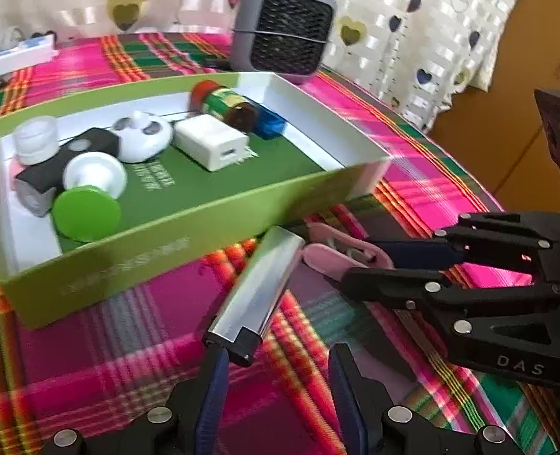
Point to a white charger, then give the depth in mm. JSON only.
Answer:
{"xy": [214, 145], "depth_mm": 189}

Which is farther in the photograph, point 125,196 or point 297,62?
point 297,62

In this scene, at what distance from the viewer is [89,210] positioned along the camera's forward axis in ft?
0.41

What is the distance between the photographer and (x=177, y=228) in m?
0.12

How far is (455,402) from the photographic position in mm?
133

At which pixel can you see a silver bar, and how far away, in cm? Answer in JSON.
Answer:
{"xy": [256, 281], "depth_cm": 14.1}

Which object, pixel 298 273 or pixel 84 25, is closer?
pixel 298 273

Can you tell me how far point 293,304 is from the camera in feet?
0.49

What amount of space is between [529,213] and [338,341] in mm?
141

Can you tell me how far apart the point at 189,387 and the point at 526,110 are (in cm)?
107.1

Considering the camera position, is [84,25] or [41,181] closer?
[41,181]

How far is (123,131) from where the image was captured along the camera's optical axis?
0.18 metres

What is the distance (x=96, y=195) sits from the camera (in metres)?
0.12

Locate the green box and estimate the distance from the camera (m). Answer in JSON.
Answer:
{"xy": [151, 255], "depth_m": 0.124}

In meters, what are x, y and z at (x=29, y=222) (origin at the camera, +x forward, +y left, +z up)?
(0.134, 0.133, 0.007)

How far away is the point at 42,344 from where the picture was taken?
9.9cm

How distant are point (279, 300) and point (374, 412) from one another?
0.07 m

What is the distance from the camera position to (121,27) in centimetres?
40.9

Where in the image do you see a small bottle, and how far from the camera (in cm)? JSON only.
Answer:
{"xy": [224, 103], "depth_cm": 21.8}

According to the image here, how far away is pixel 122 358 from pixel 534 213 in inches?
9.11

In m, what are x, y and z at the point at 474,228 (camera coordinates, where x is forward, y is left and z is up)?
(0.167, -0.115, 0.003)
